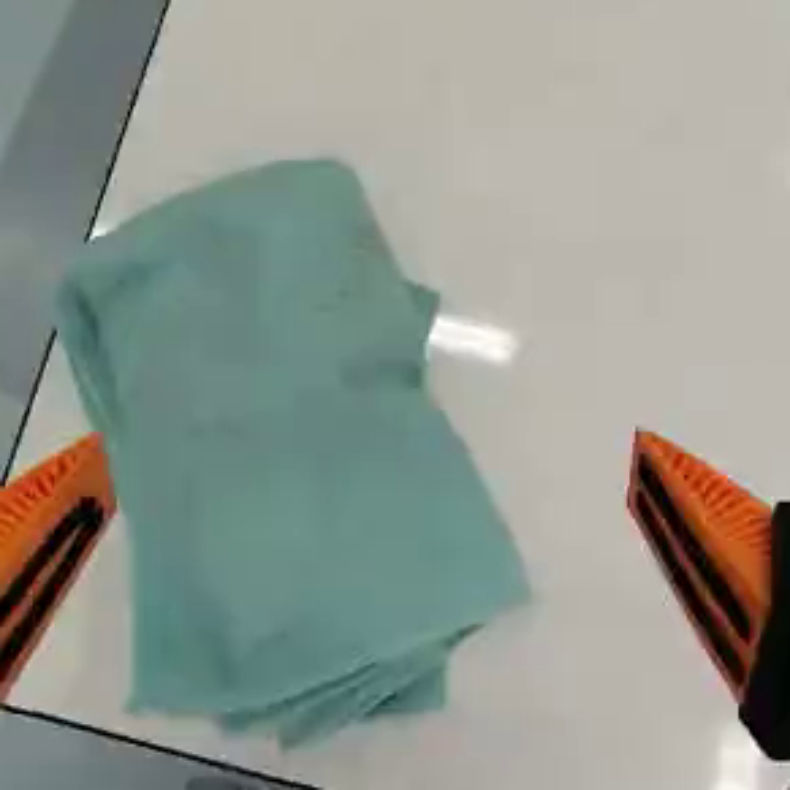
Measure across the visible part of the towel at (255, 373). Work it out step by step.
True size ≈ 23.2 cm
Edge pixels: (205, 185), (349, 722)
Size in pixels = sqrt((349 - 205)^2 + (722 - 185)^2) = 556 px
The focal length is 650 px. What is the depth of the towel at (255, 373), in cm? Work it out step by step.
Distance = focal length * true size / size in pixels = 650 * 23.2 / 556 = 27.1 cm
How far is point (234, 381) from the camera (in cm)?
26.5
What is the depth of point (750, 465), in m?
0.300
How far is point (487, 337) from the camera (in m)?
0.316
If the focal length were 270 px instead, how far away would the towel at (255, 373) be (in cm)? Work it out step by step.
Distance = focal length * true size / size in pixels = 270 * 23.2 / 556 = 11.3 cm
